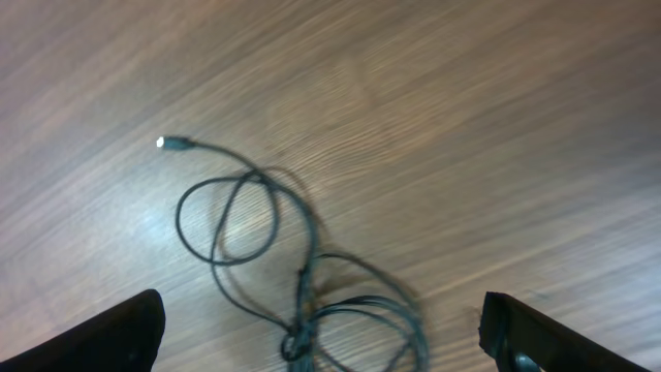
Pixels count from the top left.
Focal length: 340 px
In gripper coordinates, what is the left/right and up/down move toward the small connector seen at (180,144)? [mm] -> left by 149, then down by 30
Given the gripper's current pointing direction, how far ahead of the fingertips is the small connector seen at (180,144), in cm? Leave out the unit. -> 25
